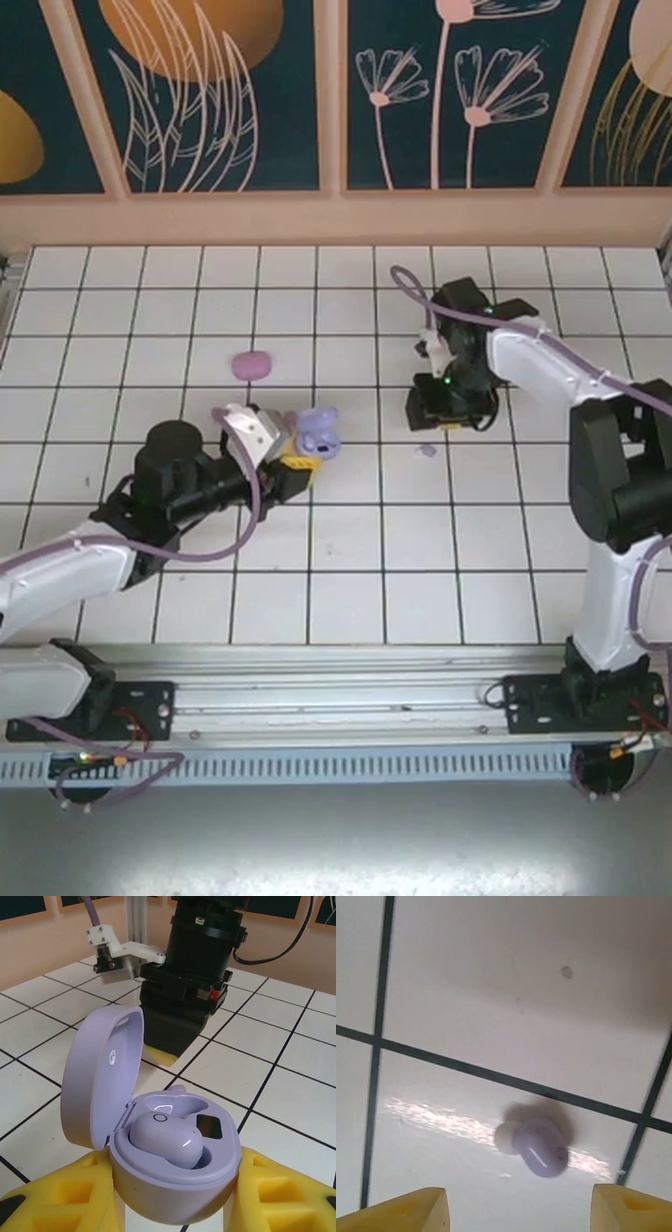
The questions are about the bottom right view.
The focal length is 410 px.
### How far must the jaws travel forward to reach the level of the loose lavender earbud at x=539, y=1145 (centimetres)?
3.9 centimetres.

